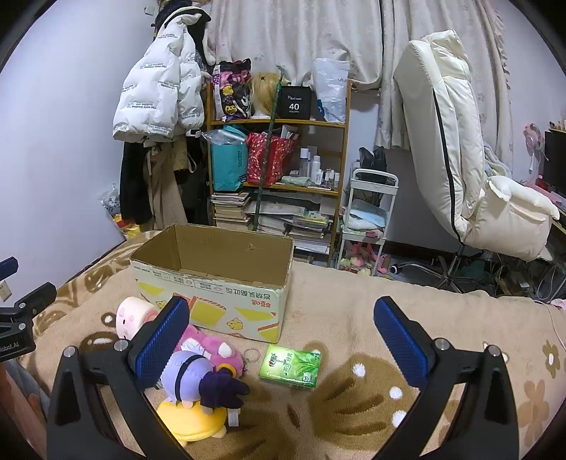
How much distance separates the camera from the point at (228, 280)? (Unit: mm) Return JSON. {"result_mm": 426}
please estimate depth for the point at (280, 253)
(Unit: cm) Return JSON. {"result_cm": 39.6}
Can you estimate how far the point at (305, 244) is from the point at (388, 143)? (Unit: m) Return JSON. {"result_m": 0.704}
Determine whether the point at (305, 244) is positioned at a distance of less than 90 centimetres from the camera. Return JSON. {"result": false}
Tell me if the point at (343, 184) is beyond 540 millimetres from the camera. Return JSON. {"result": true}
